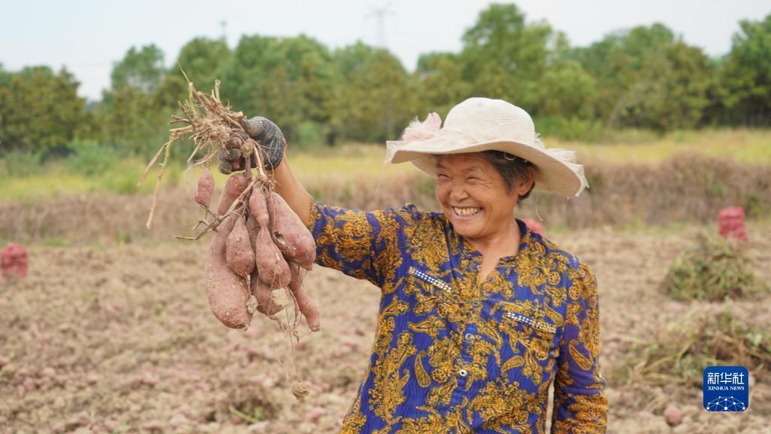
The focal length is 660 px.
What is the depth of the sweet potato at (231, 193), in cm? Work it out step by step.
Edges: (245, 176), (216, 211)
Real span ≈ 10.3 cm
Span in pixels = √((245 − 216)² + (211 − 176)²) = 45 px
Distance = focal length × real span / span in pixels = 660 × 10.3 / 45 = 151.1 cm
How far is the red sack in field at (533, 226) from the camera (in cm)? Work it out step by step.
Edges: (523, 220), (543, 231)
Real span ≈ 21.8 cm
Span in pixels = √((543 − 523)² + (231 − 220)²) = 23 px
Distance = focal length × real span / span in pixels = 660 × 21.8 / 23 = 625.6 cm
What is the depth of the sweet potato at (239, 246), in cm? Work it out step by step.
Edges: (235, 222), (248, 276)
Real span ≈ 11.9 cm
Span in pixels = √((248 − 235)² + (276 − 222)²) = 56 px
Distance = focal length × real span / span in pixels = 660 × 11.9 / 56 = 140.2 cm
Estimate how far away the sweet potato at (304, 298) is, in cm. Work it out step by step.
Edges: (293, 263), (313, 331)
Real span ≈ 17.2 cm
Span in pixels = √((313 − 293)² + (331 − 263)²) = 71 px
Distance = focal length × real span / span in pixels = 660 × 17.2 / 71 = 159.9 cm
